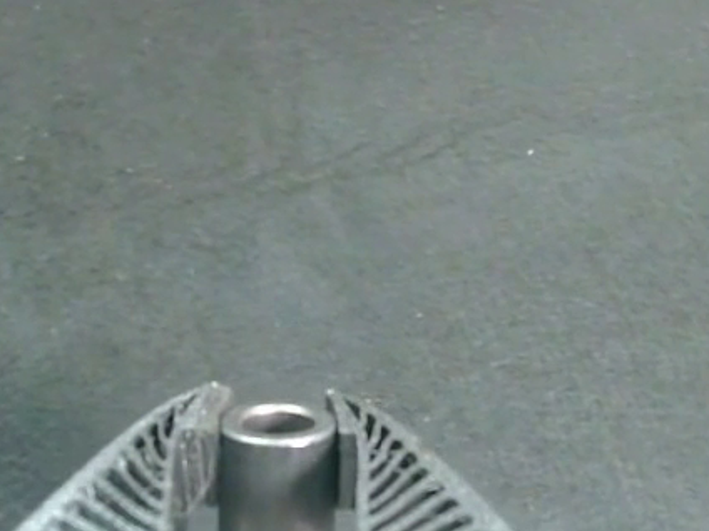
Of the two, the spot at [688, 329] and the spot at [104, 343], the one nearest the camera is the spot at [104, 343].
The depth of the spot at [557, 386] is 22 centimetres.
The z-distance from the camera to the spot at [619, 506] is 21 centimetres.
For the spot at [338, 383] versus the spot at [397, 10], closer to the camera is the spot at [338, 383].
The distance separating the spot at [397, 10] and the spot at [688, 329] is roughly 15 centimetres.
The distance from the camera to the spot at [642, 134] is 27 centimetres.
